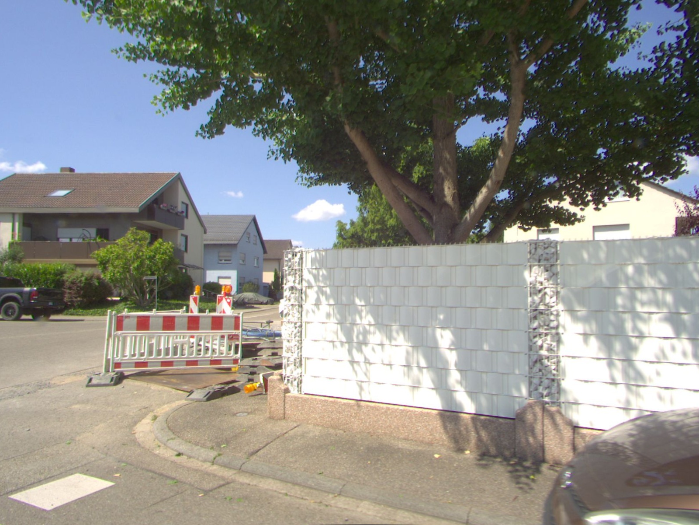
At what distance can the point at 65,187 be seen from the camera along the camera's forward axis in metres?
34.3

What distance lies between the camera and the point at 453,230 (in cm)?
567

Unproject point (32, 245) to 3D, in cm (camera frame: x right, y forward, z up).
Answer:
(-2177, 3044, 110)

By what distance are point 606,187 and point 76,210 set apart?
33.6 metres

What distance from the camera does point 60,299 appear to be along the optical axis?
21908 mm

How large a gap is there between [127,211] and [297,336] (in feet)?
103

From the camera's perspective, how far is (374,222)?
32.7 meters

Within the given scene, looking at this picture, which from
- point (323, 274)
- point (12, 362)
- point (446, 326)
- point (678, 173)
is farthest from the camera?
point (12, 362)

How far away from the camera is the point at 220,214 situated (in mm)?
56064

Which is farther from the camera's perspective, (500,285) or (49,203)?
(49,203)

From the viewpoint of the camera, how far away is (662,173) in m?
5.78

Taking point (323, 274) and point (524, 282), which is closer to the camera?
point (524, 282)

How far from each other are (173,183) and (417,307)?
36.2 m

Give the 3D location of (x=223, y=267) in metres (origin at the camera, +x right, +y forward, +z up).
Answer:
(-14.60, 50.51, -0.58)

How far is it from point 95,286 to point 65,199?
1050cm

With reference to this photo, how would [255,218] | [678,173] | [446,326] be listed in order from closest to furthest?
[446,326]
[678,173]
[255,218]

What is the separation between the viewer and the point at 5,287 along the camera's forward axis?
68.3ft

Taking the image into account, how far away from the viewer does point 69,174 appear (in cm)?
3673

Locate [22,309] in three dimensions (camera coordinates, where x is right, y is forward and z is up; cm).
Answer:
(-1526, 2062, -211)

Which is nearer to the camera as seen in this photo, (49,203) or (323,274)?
(323,274)

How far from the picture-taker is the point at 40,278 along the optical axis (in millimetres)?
24622

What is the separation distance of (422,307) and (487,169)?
5.85 m

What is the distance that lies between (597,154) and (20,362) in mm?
10448
